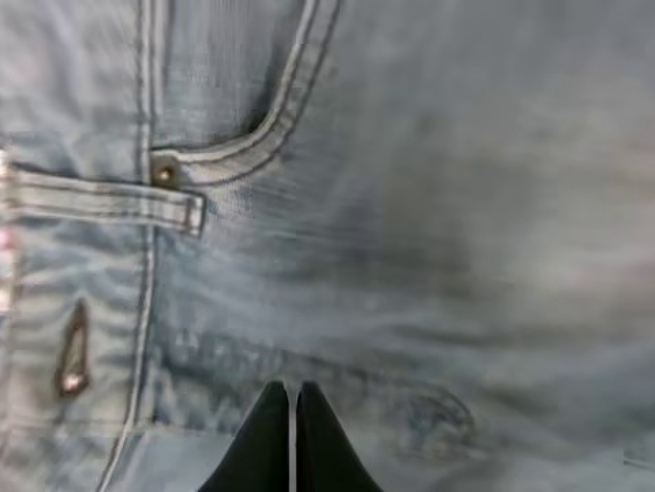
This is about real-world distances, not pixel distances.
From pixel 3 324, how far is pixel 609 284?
0.785 ft

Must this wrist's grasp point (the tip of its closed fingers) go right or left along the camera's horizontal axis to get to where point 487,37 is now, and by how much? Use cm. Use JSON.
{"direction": "right", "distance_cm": 6.2}

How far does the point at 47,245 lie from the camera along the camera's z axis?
0.421ft

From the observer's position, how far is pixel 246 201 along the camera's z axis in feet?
0.461

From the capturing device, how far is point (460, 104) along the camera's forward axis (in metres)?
0.161

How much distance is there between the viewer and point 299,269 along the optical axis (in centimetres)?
15.7

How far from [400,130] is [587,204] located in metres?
0.095

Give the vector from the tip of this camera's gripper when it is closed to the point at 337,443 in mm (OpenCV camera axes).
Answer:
(9, -4, -28)

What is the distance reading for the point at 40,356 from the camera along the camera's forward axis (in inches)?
5.52

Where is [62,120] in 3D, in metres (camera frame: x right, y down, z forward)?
(-0.075, -0.035, 0.120)

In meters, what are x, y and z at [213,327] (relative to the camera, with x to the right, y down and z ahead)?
(-0.040, 0.029, 0.153)

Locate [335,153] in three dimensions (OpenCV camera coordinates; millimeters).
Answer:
(2, -31, 151)

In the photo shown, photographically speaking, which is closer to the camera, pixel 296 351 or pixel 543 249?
pixel 296 351

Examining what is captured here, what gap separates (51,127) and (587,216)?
205 millimetres

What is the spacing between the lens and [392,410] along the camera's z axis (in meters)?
0.178

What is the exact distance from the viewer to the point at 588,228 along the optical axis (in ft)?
0.649

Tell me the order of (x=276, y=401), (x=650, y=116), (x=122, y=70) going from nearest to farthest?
(x=276, y=401) < (x=122, y=70) < (x=650, y=116)

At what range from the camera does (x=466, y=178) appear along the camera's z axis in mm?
172

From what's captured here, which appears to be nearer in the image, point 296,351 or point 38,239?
point 38,239

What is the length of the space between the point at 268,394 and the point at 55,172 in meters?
0.092

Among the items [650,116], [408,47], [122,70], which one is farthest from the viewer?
[650,116]

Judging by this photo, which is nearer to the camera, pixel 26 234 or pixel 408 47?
pixel 26 234

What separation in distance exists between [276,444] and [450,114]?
13.2cm

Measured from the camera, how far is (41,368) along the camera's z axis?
141 mm

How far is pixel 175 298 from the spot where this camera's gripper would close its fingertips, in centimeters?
7.2

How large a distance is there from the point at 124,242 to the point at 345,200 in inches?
2.94

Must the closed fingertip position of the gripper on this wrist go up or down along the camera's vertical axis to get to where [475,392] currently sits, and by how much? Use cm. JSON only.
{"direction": "down", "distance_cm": 2.7}
